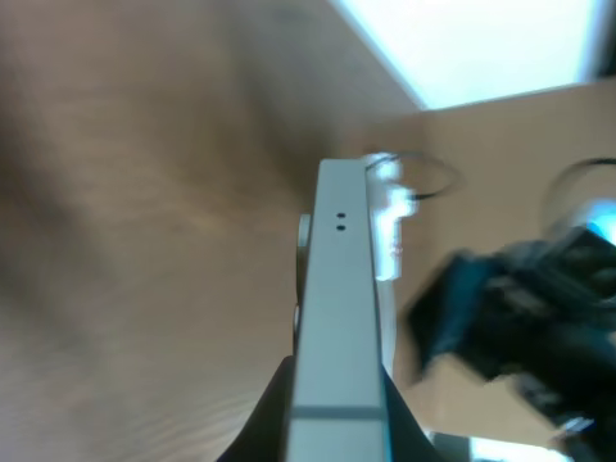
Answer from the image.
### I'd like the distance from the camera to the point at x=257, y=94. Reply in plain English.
The camera is separated from the point at x=257, y=94 by 42.7 cm.

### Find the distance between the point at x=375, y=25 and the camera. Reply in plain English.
From the viewpoint of this photo, the point at x=375, y=25 is 69.9 cm away.

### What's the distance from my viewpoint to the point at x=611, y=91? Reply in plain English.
Relative to the camera, the point at x=611, y=91 sits at a depth of 87.4 cm.

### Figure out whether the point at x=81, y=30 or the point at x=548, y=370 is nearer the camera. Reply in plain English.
Of the two, the point at x=548, y=370 and the point at x=81, y=30, the one nearest the camera is the point at x=548, y=370.

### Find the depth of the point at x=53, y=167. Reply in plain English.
The image puts the point at x=53, y=167 at a depth of 25.2 cm.

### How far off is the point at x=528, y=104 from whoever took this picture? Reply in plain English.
The point at x=528, y=104 is at a depth of 96.5 cm.

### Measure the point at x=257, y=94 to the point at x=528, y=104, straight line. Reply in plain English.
The segment joining the point at x=257, y=94 and the point at x=528, y=104 has a length of 81.2 cm.

